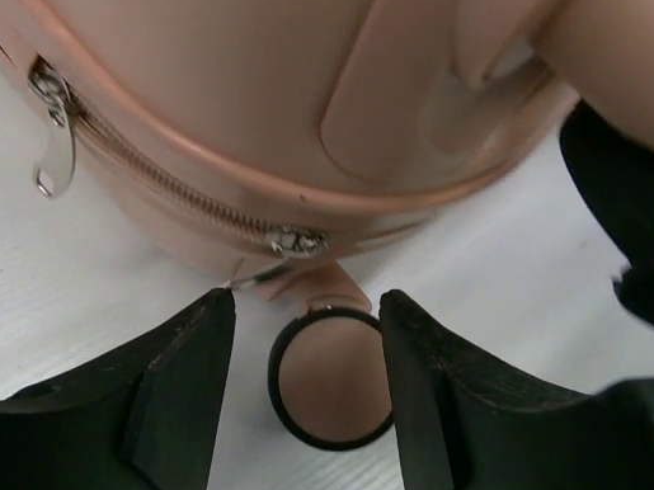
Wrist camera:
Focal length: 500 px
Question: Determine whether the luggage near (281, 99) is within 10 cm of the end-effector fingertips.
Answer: yep

